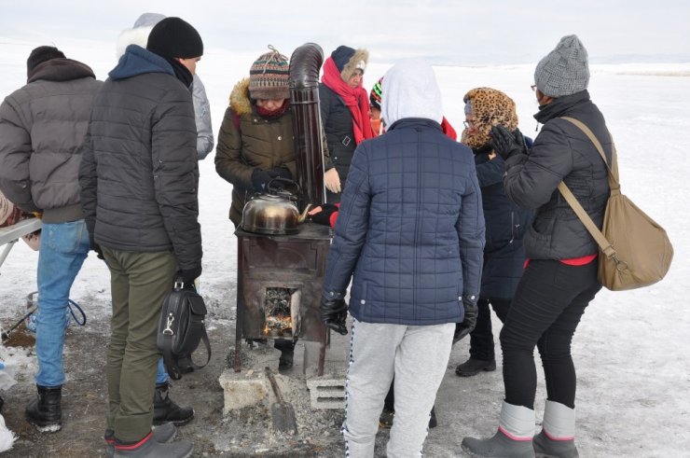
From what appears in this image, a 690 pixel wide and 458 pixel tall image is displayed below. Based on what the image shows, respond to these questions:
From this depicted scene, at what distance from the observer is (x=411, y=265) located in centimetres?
280

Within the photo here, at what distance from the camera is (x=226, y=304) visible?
5.85 meters

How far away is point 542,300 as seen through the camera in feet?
11.0

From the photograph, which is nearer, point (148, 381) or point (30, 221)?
point (148, 381)

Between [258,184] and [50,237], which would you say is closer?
[50,237]

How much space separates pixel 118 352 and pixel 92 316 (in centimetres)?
214

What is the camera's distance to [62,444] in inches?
143

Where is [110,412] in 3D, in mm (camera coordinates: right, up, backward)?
(-1220, -956, -3551)

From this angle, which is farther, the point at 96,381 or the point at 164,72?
the point at 96,381

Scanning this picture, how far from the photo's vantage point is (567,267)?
131 inches

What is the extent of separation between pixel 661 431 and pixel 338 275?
2.35 m

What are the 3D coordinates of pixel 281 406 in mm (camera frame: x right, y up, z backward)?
(-365, -1013, -3902)

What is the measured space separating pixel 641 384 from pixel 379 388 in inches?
96.2

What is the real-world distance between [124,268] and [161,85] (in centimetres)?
92

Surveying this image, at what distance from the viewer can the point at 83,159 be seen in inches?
130

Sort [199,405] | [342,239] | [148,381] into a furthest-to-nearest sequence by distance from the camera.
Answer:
[199,405]
[148,381]
[342,239]

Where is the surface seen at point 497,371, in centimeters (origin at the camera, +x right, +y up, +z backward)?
(107, -100, -477)

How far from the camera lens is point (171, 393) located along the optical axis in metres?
4.27

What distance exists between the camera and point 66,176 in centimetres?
363

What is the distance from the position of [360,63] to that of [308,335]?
2.30 meters

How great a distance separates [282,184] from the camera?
177 inches

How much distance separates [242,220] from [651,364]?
3.12m

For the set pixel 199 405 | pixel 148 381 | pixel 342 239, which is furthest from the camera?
pixel 199 405
